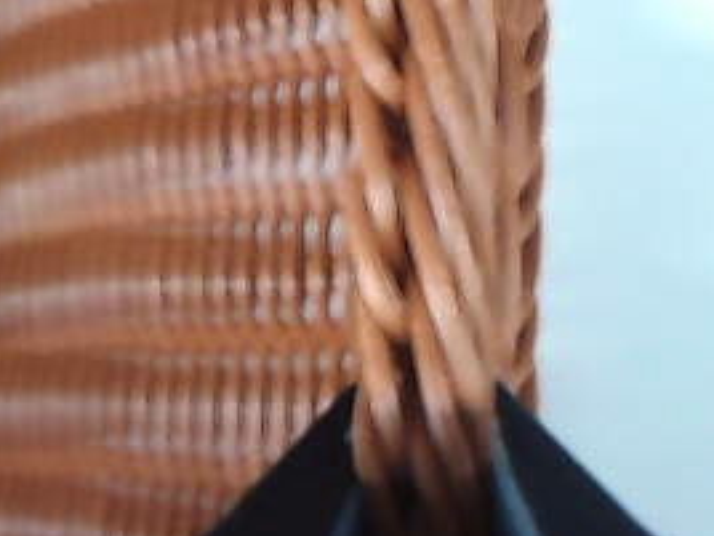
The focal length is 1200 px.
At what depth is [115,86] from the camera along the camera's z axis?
0.248 m

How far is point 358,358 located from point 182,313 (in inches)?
4.84

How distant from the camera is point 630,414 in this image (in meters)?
0.252

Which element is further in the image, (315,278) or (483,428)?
(315,278)

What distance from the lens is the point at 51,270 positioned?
25.6cm

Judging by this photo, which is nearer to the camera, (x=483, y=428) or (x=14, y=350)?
(x=483, y=428)

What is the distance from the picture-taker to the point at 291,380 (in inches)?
8.38

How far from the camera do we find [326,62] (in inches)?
8.46

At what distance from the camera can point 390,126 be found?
4.50 inches

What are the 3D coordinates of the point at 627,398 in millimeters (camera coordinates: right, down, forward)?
(57, 28, 252)

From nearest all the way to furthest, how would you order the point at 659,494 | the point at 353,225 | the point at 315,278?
1. the point at 353,225
2. the point at 315,278
3. the point at 659,494

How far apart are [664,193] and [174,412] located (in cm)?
11.3

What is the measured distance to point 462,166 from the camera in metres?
0.112

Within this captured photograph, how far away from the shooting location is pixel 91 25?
25.4cm

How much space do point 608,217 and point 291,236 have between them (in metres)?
0.081

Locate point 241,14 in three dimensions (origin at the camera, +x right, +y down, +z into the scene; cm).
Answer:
(-2.2, -4.9, 22.9)

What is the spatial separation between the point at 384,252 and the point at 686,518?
0.512ft

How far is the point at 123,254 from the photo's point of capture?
0.798 feet

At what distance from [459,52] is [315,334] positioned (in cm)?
10.3

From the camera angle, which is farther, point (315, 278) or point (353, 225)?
point (315, 278)

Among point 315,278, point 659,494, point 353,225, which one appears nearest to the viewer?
point 353,225

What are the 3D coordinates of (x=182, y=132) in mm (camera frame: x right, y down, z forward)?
(-34, -27, 236)
